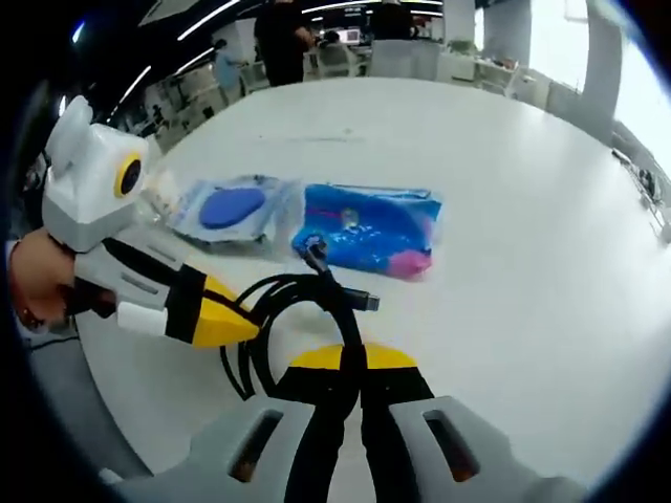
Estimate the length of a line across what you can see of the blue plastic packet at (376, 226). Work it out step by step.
Real span ≈ 12.2 cm
Opposite edges: (305, 214), (432, 237)
Apparent span = sqrt((432 - 305)^2 + (237 - 214)^2) = 129 px
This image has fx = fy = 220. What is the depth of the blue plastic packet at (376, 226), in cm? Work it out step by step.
Distance = focal length * real span / apparent span = 220 * 12.2 / 129 = 20.8 cm
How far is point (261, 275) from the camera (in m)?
0.203
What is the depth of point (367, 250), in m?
0.197
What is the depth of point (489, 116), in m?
0.401
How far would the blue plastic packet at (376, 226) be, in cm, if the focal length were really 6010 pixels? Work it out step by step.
Distance = focal length * real span / apparent span = 6010 * 12.2 / 129 = 568.4 cm
